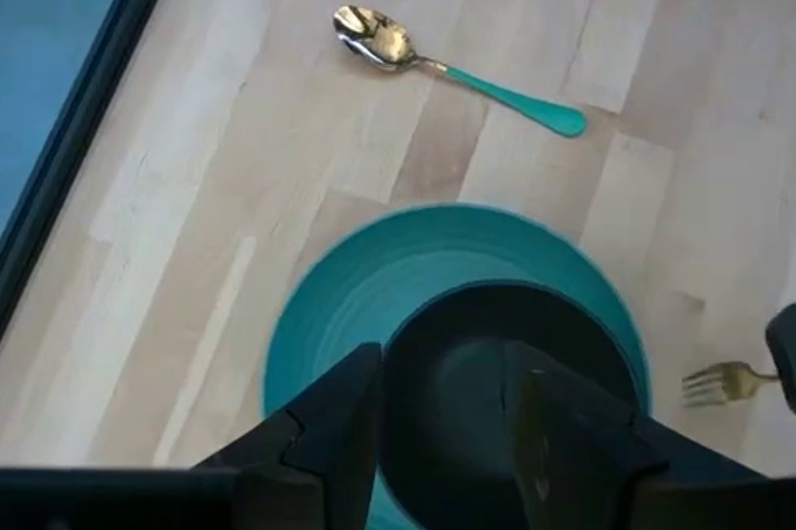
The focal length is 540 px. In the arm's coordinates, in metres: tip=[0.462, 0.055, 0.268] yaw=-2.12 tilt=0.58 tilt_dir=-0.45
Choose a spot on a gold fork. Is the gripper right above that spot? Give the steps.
Gold fork: at (727, 383)
Spot straight below the gripper: (438, 388)
Error right in the image ~ 0.196 m
Error up in the image ~ 0.003 m
Image right, in the arm's axes = (cos(yaw), sin(yaw)) = (cos(-2.12), sin(-2.12)) = (-0.522, -0.853)
Image up, in the arm's axes = (-sin(yaw), cos(yaw)) = (0.853, -0.522)
Move = error right * image right + error up * image up = 0.196 * (-0.522, -0.853) + 0.003 * (0.853, -0.522) = (-0.100, -0.169) m
Target = tip + move = (0.462, 0.055) + (-0.100, -0.169) = (0.362, -0.114) m
Length of the move = sqrt((-0.100)**2 + (-0.169)**2) = 0.196 m
Lined up (within 0.02 m)? 0.196 >= 0.02, so no
